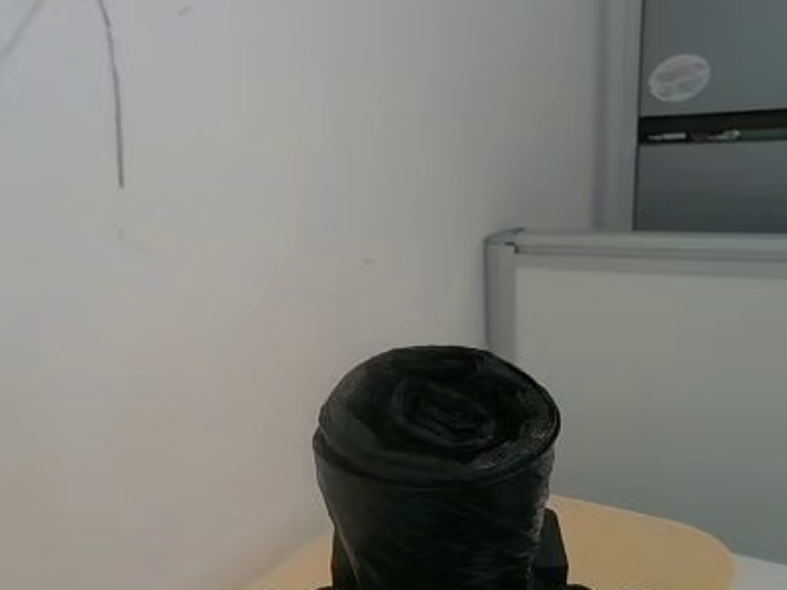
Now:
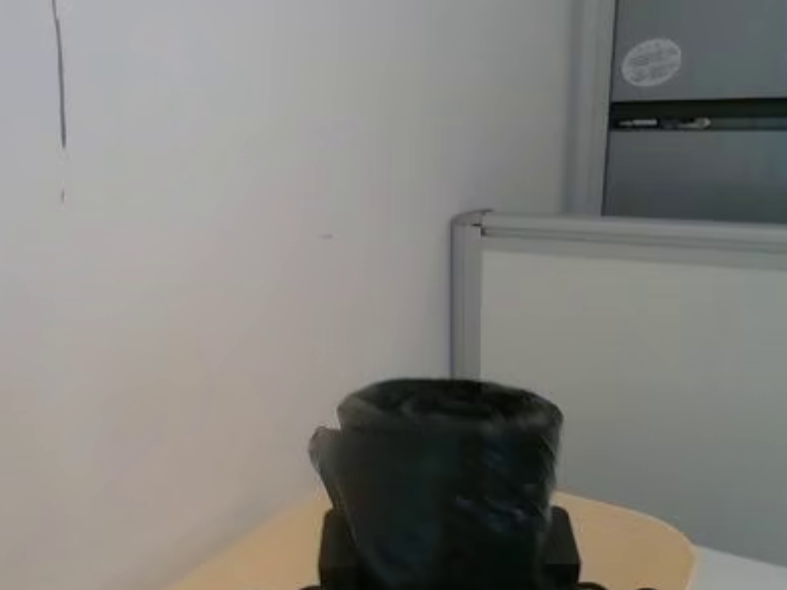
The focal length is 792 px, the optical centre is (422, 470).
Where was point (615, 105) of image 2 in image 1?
[644, 119]
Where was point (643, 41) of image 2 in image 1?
[671, 56]
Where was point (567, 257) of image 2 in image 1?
[601, 272]
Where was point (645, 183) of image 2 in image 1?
[676, 195]
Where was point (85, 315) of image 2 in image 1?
[144, 345]
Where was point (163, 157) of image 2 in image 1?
[214, 194]
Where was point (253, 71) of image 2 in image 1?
[296, 108]
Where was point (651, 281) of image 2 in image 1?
[685, 293]
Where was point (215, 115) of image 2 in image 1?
[261, 151]
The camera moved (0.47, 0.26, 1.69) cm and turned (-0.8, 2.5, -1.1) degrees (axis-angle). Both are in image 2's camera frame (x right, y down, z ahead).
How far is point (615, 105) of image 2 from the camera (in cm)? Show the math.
In image 1: (644, 119)
Lens distortion: small
Without the rotation = (644, 119) rotated by (0.8, -2.5, 1.1) degrees = (615, 114)
Disparity in y = 114 - 105 = 9 px, too small to triangulate
Depth by eye ≈ 89.0 cm
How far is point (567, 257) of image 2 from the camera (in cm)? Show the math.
In image 1: (601, 272)
Lens distortion: small
Without the rotation = (601, 272) rotated by (0.8, -2.5, 1.1) degrees = (569, 265)
Disparity in y = 265 - 257 = 8 px, too small to triangulate
Depth by eye ≈ 70.6 cm
